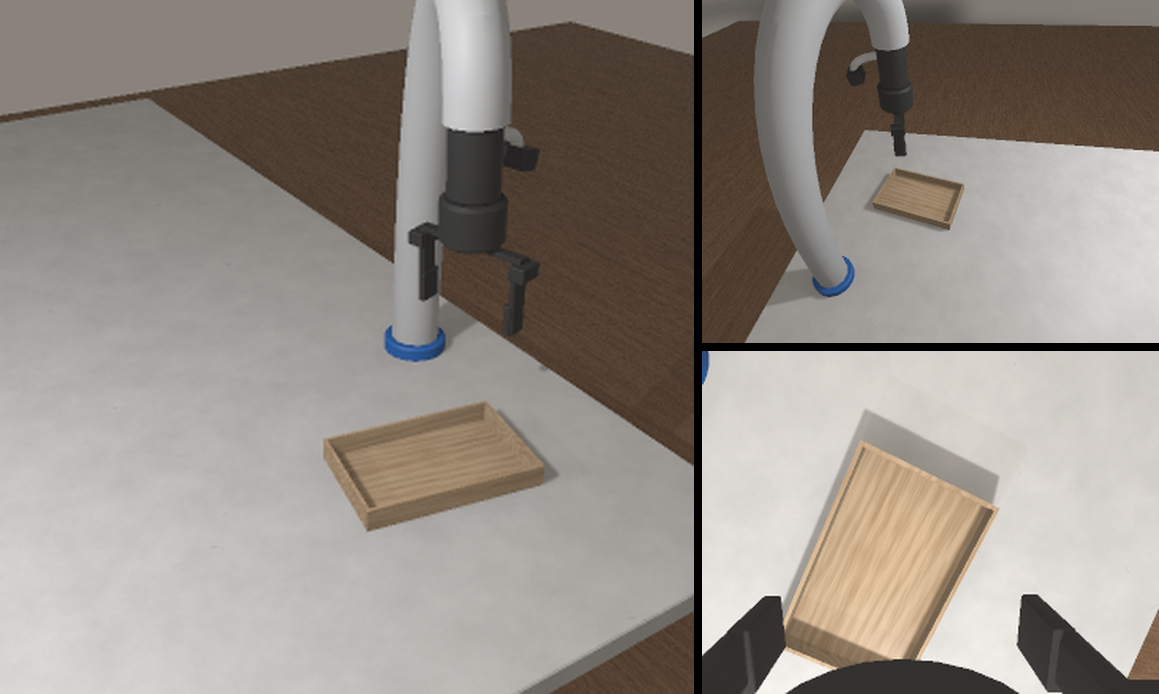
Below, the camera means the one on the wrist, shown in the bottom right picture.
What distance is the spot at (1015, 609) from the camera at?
15.1in
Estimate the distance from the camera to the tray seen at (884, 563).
14.3in
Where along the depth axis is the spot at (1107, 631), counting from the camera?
15.6in
